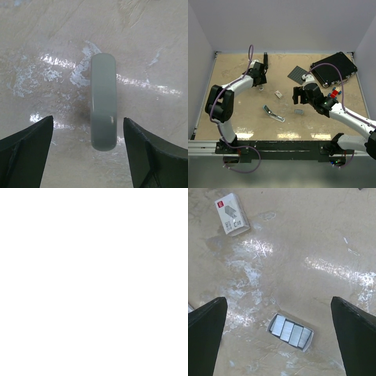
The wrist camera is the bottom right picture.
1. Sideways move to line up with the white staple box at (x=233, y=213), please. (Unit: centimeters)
6.5 cm to the left
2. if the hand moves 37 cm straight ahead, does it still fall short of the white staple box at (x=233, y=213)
no
